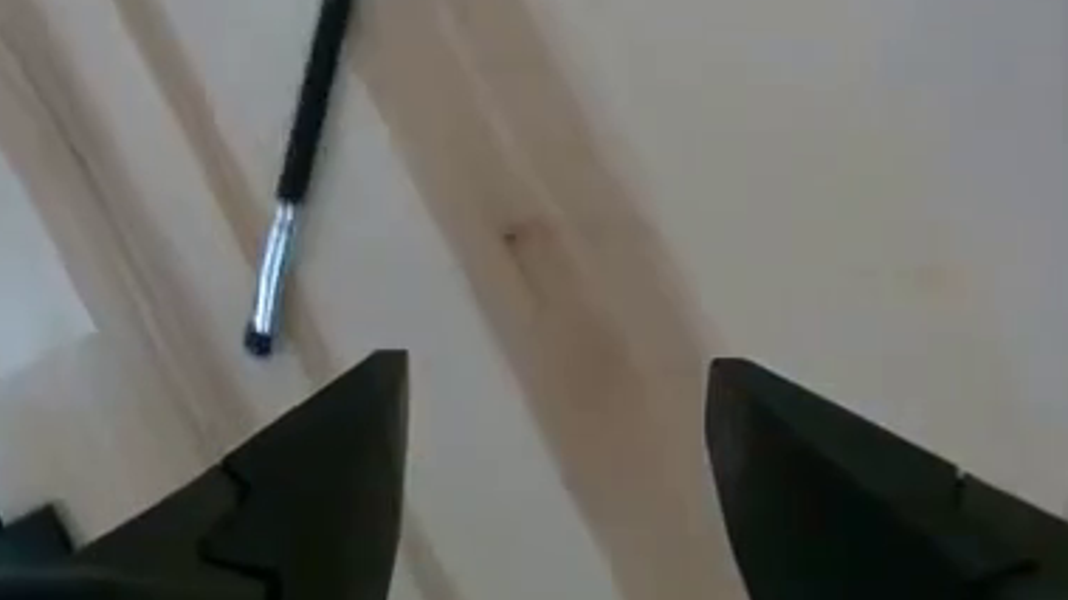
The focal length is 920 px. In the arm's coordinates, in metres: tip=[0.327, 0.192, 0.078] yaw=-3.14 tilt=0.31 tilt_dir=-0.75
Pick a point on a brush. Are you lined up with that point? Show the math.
Brush: pixel (328, 29)
Where the gripper would land: (623, 268)
Offset right in the picture: about -0.063 m
Offset up in the picture: about 0.049 m
Picture right, in the arm's axes = (cos(yaw), sin(yaw)) = (cos(-3.14), sin(-3.14)) = (-1.000, -0.002)
Picture up, in the arm's axes = (-sin(yaw), cos(yaw)) = (0.002, -1.000)
Move = offset right * picture right + offset up * picture up = -0.063 * (-1.000, -0.002) + 0.049 * (0.002, -1.000) = (0.063, -0.049) m
New position = tip + move = (0.327, 0.192) + (0.063, -0.049) = (0.390, 0.143) m
Distance to move = sqrt(0.063^2 + (-0.049)^2) = 0.080 m
Lined up (within 0.02 m)? 0.080 >= 0.02, so no
